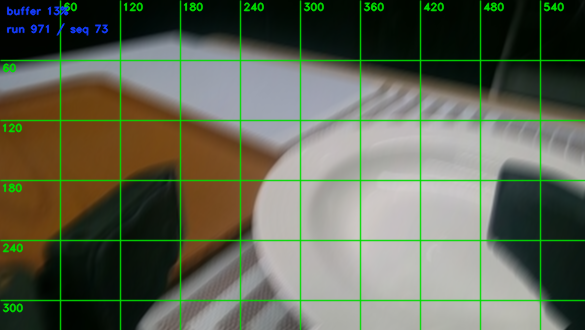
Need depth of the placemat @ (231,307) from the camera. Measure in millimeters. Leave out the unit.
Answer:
174
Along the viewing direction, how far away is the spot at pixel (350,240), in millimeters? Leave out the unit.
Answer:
197
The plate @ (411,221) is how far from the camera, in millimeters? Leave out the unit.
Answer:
213
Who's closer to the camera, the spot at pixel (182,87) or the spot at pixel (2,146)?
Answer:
spot at pixel (2,146)
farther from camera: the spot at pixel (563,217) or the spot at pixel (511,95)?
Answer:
spot at pixel (511,95)
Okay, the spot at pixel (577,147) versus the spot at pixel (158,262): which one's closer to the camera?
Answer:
spot at pixel (158,262)
